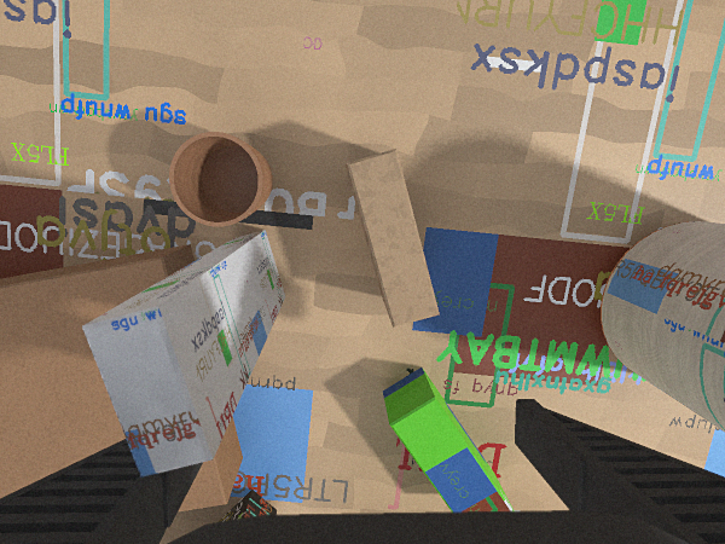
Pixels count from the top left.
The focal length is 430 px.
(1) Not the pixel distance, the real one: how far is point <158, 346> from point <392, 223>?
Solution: 9.1 cm.
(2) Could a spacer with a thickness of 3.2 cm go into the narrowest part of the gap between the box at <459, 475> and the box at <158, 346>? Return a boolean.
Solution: True
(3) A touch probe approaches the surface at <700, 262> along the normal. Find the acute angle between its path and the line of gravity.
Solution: 90°.
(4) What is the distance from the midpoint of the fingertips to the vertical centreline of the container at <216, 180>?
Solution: 8.7 cm.
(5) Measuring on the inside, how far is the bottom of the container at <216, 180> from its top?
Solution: 2.8 cm.
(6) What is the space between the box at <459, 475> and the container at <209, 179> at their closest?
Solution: 10.0 cm.
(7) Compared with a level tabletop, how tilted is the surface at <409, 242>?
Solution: 0°.
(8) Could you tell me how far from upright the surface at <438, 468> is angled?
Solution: 90°.
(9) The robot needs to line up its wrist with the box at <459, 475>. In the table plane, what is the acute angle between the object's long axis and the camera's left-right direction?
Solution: 57°.
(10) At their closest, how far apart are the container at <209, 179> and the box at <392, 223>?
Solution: 3.0 cm.
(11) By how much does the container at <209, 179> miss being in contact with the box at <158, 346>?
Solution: 0.7 cm.
